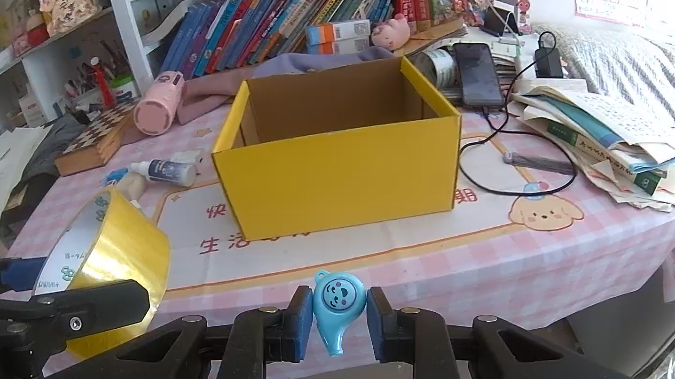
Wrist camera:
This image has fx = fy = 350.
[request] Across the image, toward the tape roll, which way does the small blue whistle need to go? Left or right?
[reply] left
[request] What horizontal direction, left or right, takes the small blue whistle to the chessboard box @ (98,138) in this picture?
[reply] left
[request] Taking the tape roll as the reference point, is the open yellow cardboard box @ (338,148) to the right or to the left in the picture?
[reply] right
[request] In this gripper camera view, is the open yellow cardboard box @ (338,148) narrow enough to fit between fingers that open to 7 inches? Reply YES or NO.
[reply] NO.
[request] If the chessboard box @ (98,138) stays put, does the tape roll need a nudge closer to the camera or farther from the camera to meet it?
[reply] farther
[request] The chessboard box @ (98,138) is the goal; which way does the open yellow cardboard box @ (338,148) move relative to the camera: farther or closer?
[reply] farther
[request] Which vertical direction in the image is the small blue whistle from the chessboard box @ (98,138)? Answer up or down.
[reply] down
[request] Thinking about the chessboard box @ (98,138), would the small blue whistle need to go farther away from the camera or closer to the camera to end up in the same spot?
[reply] farther
